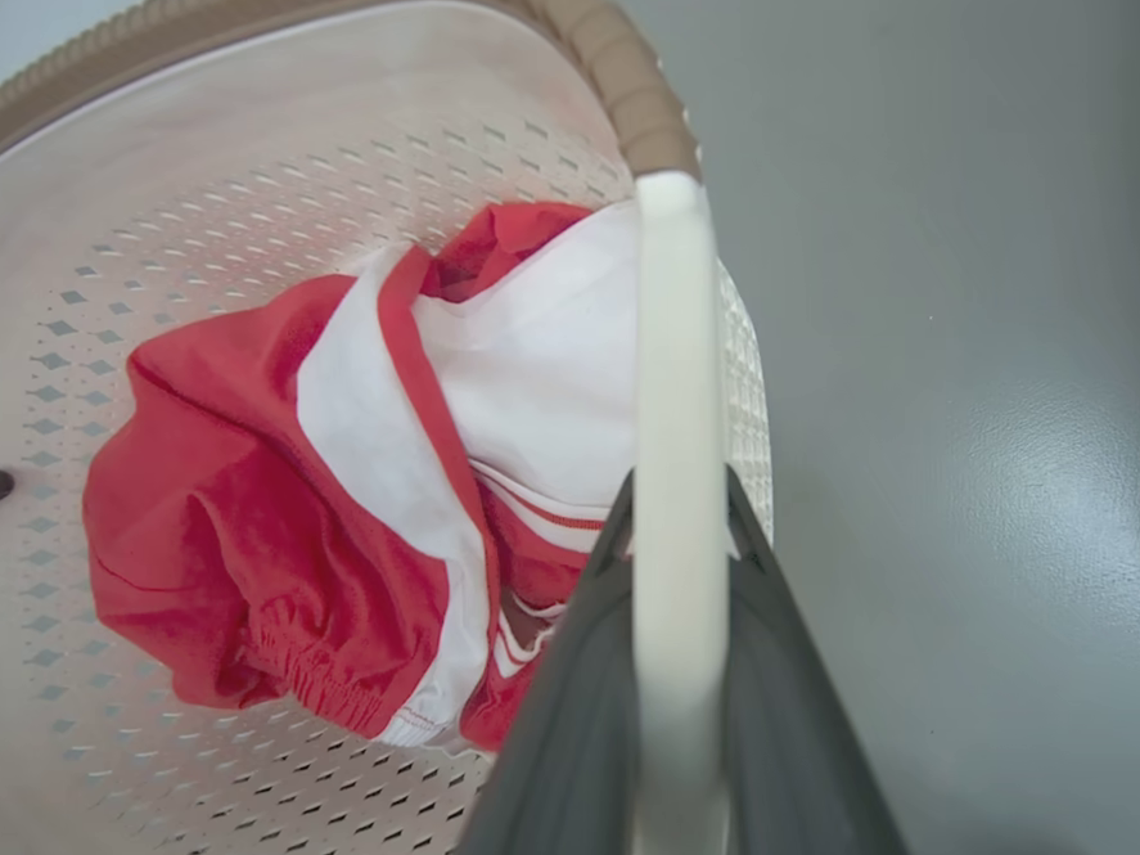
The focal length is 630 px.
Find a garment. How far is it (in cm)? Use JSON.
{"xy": [364, 464], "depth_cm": 17.8}
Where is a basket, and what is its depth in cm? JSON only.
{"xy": [283, 124], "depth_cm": 15.0}
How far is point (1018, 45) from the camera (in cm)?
19.7
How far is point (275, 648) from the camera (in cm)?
19.5
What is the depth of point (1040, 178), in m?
0.195
